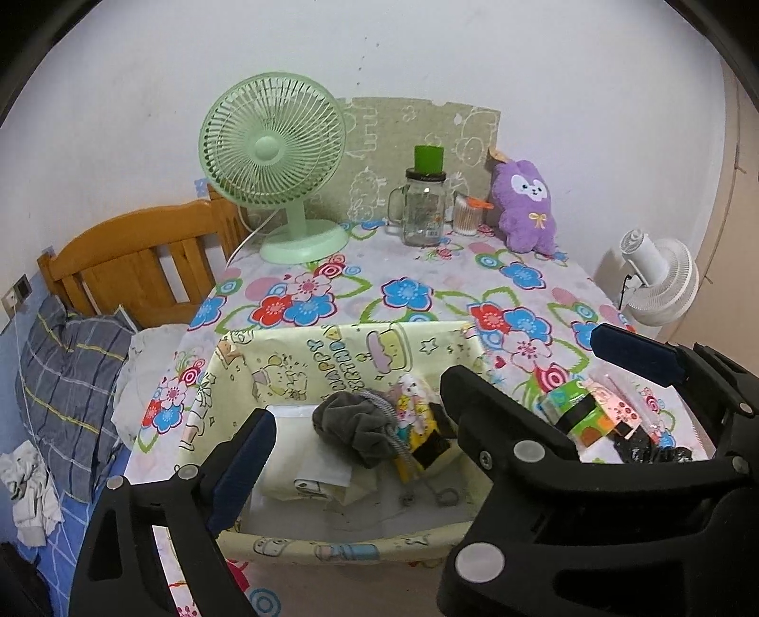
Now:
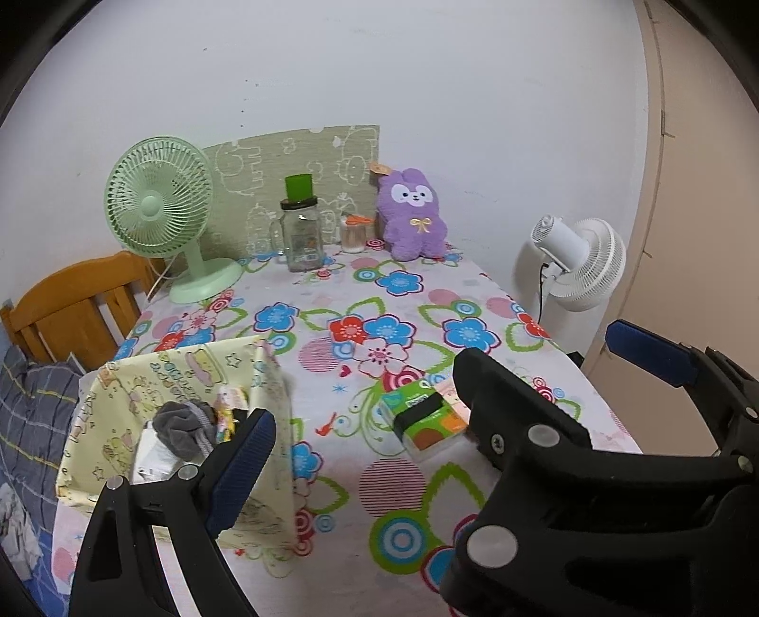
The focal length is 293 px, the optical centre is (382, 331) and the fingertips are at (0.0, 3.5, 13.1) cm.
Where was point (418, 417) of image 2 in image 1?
[581, 416]
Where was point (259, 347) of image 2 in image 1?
[474, 336]
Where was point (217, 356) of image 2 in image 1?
[411, 339]
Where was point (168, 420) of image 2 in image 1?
[350, 417]
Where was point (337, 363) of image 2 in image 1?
[490, 353]
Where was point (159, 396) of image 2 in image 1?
[302, 379]
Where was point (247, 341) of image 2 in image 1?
[453, 326]
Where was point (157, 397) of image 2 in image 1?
[299, 380]
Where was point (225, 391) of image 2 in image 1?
[413, 381]
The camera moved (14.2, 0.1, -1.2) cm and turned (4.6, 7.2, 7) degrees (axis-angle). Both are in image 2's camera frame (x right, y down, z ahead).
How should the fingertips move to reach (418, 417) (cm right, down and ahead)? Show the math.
In image 1: (581, 416)
Lens distortion: too large to triangulate
Depth ≈ 25.8 cm
Right of the camera ≈ 3.3 cm
Down from the camera ≈ 7.8 cm
Offset = (right, down, depth) - fingertips = (3.3, 7.8, 25.8) - (0.0, 3.5, 13.1) = (3.3, 4.3, 12.7) cm
Would closing now pinch that exact spot? no
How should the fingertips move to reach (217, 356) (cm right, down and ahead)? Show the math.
In image 1: (411, 339)
Lens distortion: too large to triangulate
Depth ≈ 22.9 cm
Right of the camera ≈ -14.6 cm
Down from the camera ≈ 2.2 cm
Offset = (right, down, depth) - fingertips = (-14.6, 2.2, 22.9) - (0.0, 3.5, 13.1) = (-14.6, -1.3, 9.8) cm
Would closing now pinch that exact spot? no
